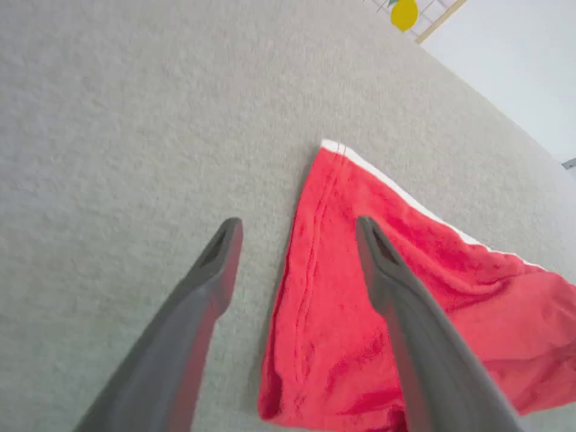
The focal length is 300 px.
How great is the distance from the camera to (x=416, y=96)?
0.301 metres

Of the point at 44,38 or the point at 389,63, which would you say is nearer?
the point at 44,38

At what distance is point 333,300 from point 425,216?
10.3cm

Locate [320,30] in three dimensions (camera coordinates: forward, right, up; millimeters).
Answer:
(259, 29, 169)

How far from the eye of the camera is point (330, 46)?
25.7 centimetres

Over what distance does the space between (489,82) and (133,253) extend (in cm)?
137.5

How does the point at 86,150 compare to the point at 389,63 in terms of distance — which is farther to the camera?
the point at 389,63

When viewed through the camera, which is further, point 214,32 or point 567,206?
point 567,206

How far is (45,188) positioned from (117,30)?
0.337 ft

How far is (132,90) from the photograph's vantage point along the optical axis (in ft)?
0.522

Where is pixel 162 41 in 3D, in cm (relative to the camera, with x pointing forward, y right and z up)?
(17.6, -7.8, 10.9)

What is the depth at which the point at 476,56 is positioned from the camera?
3.287 ft

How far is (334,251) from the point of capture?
0.189 meters

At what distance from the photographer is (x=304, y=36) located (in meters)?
0.244

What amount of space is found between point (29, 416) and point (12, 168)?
0.347 feet

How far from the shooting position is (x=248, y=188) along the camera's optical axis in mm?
176

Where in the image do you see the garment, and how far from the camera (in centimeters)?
[445, 288], 22.3 centimeters

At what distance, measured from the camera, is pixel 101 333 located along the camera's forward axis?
0.130 metres
